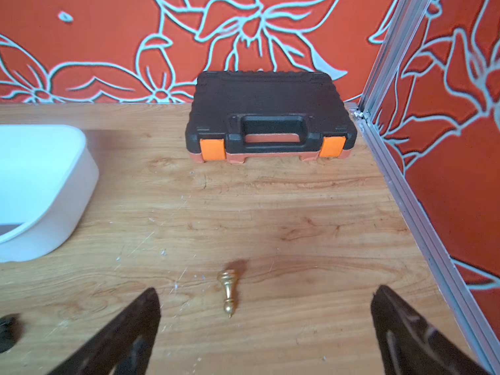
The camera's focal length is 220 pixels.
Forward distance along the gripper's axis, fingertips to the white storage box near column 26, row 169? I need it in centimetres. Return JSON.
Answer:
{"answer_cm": 23.8}
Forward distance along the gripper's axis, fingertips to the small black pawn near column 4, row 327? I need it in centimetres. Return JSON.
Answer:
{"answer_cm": 6.5}
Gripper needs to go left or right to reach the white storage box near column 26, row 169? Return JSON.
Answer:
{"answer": "left"}
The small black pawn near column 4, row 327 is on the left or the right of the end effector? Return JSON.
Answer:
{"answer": "left"}
